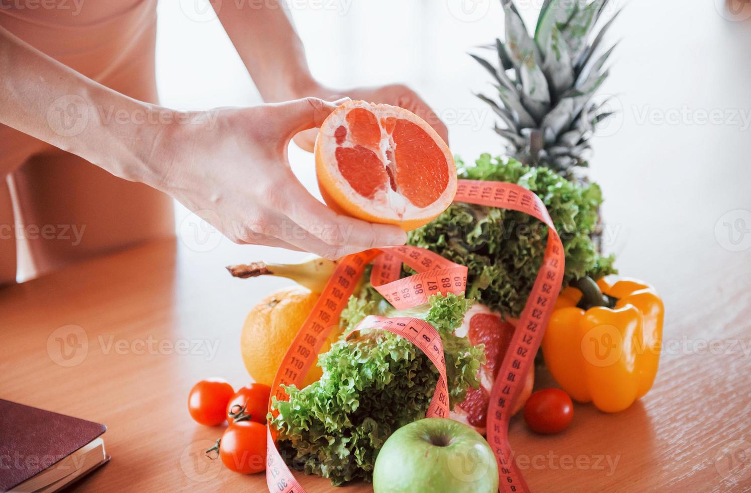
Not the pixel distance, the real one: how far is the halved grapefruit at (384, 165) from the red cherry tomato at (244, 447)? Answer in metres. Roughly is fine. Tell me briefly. Around 0.21 m, point to point.
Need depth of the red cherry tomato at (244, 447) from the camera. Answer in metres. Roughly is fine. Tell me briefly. Approximately 0.64 m.
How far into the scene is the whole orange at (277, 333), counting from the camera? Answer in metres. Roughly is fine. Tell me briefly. Around 0.71 m.
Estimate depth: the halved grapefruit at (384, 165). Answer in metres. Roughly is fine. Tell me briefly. Maybe 0.63 m.
